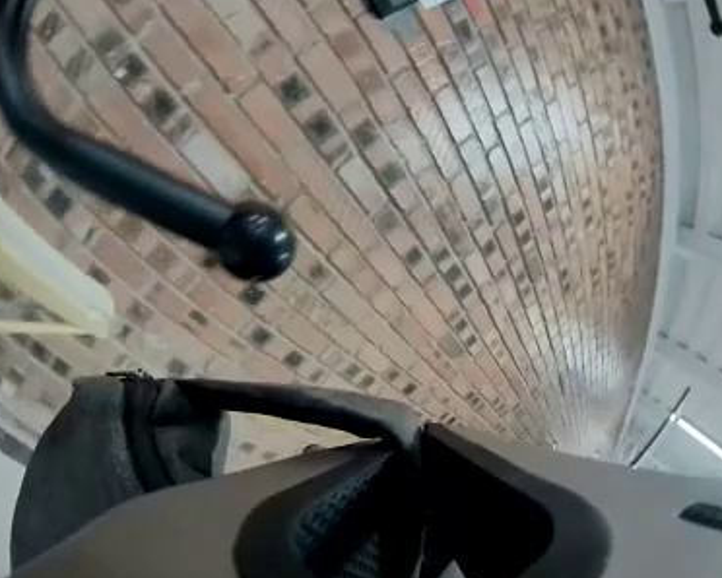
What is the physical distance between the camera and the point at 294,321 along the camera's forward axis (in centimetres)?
61.7

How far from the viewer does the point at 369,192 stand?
554 millimetres

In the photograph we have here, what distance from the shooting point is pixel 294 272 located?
574 millimetres

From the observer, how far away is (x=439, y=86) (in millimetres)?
497

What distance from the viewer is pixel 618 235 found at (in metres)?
0.92

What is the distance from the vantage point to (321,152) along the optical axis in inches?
19.40

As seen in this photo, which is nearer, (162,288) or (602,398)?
(162,288)

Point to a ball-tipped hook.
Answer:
(253,245)

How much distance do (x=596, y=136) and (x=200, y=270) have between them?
1114mm

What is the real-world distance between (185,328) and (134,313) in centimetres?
10.1

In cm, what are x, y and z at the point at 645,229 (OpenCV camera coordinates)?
(133.7, -29.3, 99.3)

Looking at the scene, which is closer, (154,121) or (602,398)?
(154,121)

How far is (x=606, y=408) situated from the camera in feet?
6.31

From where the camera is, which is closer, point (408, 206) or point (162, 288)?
point (162, 288)

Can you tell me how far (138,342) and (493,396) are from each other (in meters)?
1.14

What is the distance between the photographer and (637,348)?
162.8 cm

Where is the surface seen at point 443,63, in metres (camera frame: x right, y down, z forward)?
(0.148, -0.448, 0.476)

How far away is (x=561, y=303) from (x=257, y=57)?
3.799 ft
